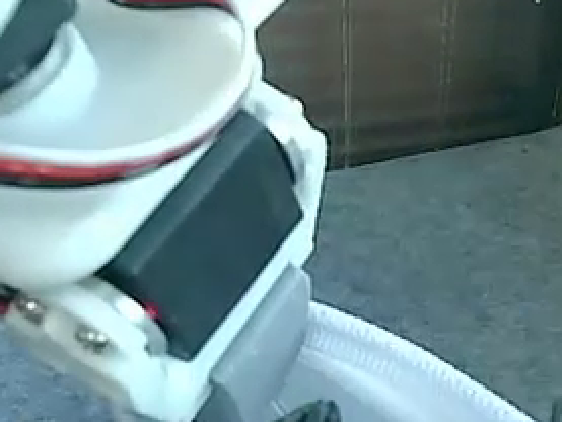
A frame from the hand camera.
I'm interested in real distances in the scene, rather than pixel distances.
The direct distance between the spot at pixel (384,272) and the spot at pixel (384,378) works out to 33.2 centimetres.
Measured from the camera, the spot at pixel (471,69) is 72.9 centimetres away.
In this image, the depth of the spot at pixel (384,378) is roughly 22.1 centimetres.
